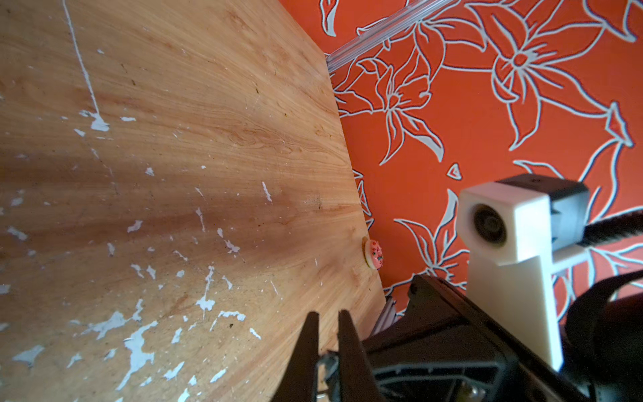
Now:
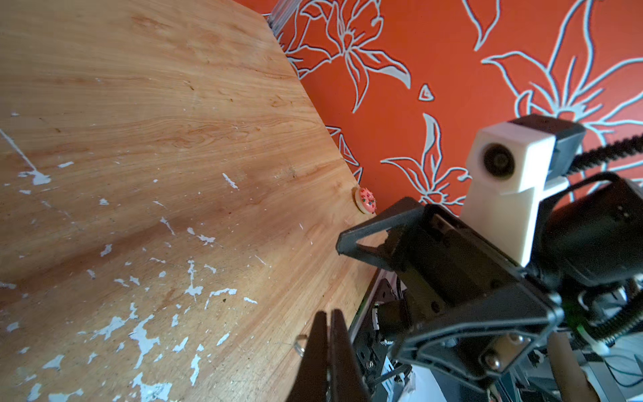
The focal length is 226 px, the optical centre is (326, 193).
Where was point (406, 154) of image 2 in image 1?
[421, 222]
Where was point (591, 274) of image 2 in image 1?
moved
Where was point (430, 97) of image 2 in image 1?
[458, 177]
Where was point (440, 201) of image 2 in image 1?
[444, 278]
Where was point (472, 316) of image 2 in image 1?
moved
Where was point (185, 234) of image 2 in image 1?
[214, 234]
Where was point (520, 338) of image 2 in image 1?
moved
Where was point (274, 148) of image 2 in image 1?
[309, 173]
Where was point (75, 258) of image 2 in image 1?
[101, 224]
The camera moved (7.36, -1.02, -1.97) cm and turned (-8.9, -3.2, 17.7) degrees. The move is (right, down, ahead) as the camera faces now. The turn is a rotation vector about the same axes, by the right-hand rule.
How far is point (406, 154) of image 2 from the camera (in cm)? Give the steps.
Match in image 1: (421, 222)
Lens distortion: small
Corrected for the turn = (421, 222) rotated by (8.9, 3.2, -17.7) degrees = (435, 155)
Shift in x = 435 - 406 = 29 px
Pixels from centre = 435 - 326 = 109 px
Depth = (focal length * move right - pixels from centre * move ahead) / shift = (226 * 7.36 - 109 * (-1.97)) / 29 = (1663.36 - (-214.73)) / 29 = 1878.09 / 29 = 64.8 cm
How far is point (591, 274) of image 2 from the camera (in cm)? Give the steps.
Match in image 1: it moved, so can't triangulate
Depth ~ 16.1 cm
